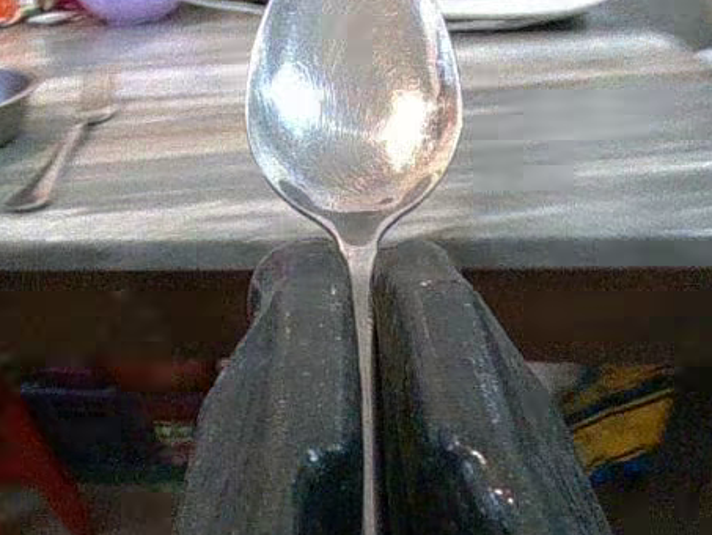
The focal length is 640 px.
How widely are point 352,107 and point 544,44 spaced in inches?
18.96

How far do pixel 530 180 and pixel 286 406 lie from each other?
0.868 feet

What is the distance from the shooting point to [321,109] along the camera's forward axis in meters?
0.114

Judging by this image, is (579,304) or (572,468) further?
(579,304)

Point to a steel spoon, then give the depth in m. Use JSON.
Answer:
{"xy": [352, 93], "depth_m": 0.115}

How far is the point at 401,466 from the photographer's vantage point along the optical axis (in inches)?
2.63

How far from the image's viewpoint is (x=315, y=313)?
0.240ft

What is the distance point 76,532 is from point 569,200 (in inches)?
33.12

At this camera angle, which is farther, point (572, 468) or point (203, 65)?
point (203, 65)

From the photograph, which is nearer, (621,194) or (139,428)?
(621,194)

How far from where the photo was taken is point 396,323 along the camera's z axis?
75mm

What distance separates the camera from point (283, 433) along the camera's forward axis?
0.058 meters

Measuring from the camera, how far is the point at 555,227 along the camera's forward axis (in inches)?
10.41

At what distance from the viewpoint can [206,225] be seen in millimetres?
275

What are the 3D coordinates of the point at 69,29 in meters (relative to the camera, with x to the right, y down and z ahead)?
(-0.328, -0.273, 0.708)

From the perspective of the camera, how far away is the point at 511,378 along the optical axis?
0.067m

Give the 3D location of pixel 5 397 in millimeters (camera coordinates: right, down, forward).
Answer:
(-417, 154, 737)

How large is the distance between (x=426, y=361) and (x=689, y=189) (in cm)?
27.0
